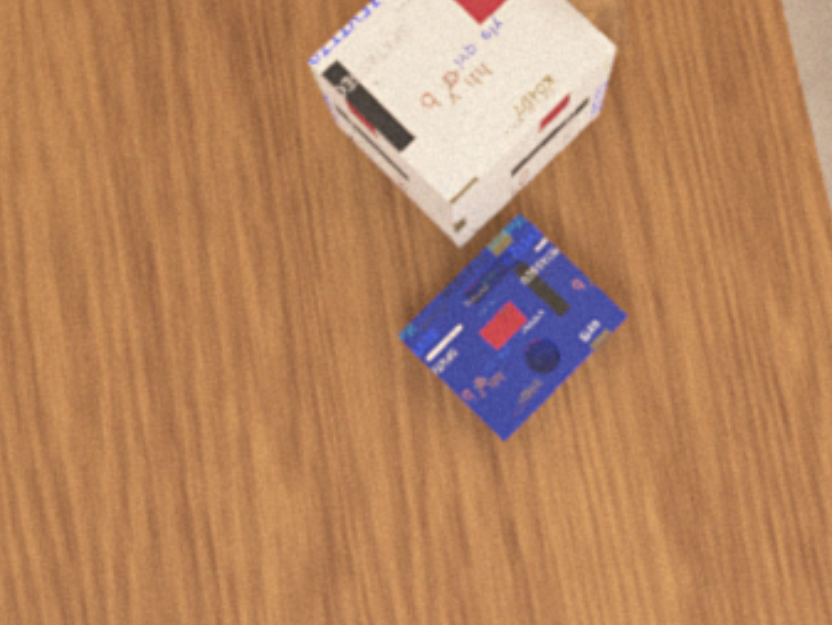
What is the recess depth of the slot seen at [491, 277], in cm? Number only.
0.5
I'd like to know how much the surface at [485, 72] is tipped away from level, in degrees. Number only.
0
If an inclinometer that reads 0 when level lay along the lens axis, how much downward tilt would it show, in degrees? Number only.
80
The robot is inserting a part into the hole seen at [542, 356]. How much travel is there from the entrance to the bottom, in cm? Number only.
0.8
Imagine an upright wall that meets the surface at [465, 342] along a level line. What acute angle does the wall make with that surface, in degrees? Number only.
90
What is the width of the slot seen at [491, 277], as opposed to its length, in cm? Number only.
0.9
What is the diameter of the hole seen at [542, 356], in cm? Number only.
1.7
